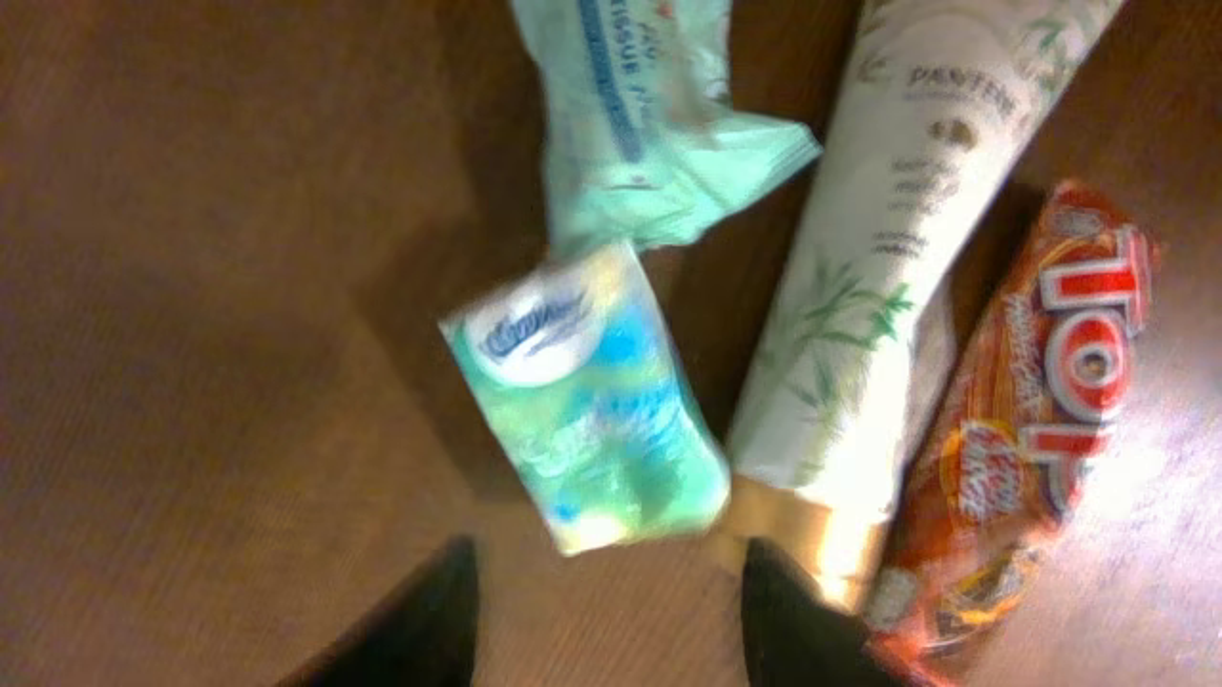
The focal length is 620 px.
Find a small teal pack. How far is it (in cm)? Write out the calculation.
Location: (562, 350)
Edge pixels: (531, 275), (652, 537)
Size in pixels = sqrt((652 - 531)^2 + (537 - 275)^2) = 289 px
Physical size ≈ 8.1 cm
Depth = focal length * physical size / size in pixels = 620 * 8.1 / 289 = 17.4 cm
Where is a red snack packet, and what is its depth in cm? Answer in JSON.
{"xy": [1037, 394], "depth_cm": 19.0}
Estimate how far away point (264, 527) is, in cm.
20.1
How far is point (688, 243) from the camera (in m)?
0.185
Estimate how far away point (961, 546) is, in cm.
19.1
